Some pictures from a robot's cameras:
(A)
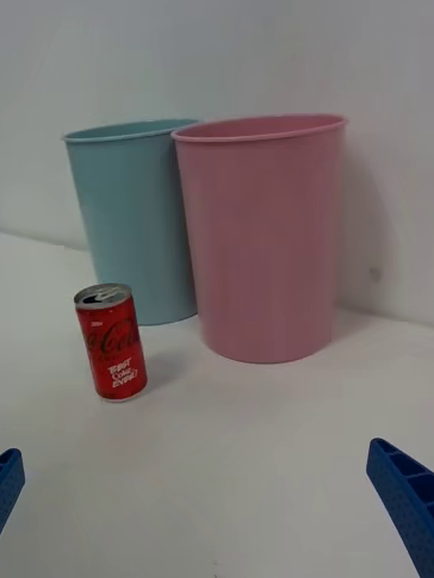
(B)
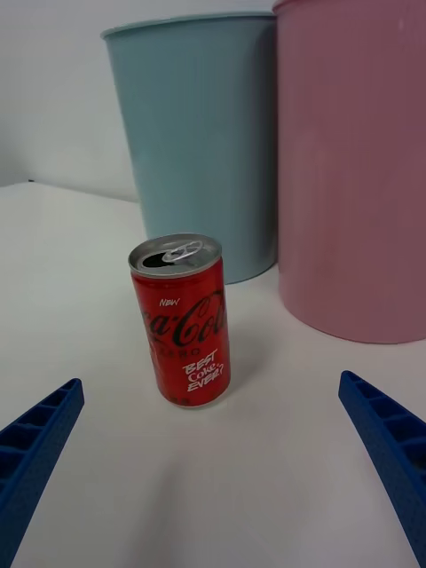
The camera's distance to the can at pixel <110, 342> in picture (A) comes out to 40.8cm.
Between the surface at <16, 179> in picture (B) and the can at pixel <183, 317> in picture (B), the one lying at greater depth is the surface at <16, 179> in picture (B).
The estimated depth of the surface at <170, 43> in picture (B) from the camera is 24.3cm.
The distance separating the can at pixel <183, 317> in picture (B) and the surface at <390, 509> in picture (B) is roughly 13.9cm.
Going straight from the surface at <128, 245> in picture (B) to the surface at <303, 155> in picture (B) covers 28.3cm.
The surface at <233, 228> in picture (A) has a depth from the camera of 43.1cm.
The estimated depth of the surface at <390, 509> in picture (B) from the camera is 16.8cm.
